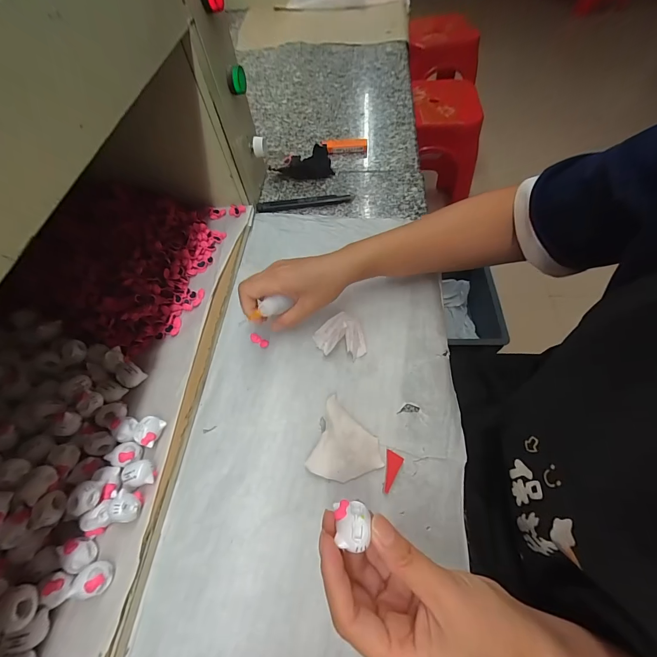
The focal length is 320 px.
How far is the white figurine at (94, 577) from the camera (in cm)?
24.1
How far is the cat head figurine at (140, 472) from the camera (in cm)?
27.8
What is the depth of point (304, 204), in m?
0.466
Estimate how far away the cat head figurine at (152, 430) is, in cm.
29.6
